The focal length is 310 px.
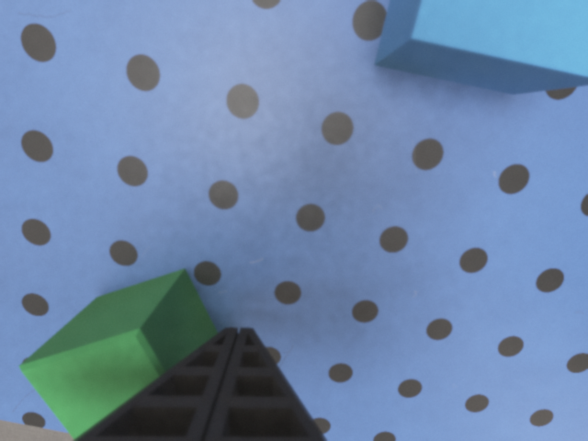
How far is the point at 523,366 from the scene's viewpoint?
5.16 inches

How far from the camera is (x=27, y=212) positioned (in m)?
0.111

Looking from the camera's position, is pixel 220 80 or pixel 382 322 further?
pixel 382 322

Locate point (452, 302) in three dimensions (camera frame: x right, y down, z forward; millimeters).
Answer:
(63, 33, 122)

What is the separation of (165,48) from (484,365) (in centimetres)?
17.1

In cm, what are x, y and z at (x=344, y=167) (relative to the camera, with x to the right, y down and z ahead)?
(1.8, -1.8, 10.5)

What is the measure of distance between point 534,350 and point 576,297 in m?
0.028

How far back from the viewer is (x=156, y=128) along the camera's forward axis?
102mm

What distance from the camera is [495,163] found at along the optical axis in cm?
10.5

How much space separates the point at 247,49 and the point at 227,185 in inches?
1.71

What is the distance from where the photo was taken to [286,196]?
10.9 centimetres

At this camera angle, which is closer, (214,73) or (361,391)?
(214,73)

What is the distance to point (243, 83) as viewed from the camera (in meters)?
0.097

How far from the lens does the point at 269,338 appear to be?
127mm

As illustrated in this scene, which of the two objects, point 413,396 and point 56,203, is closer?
point 56,203

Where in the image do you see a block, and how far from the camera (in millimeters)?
(118, 348), 83 millimeters

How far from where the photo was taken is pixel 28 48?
0.311ft

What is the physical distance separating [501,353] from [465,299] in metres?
0.033
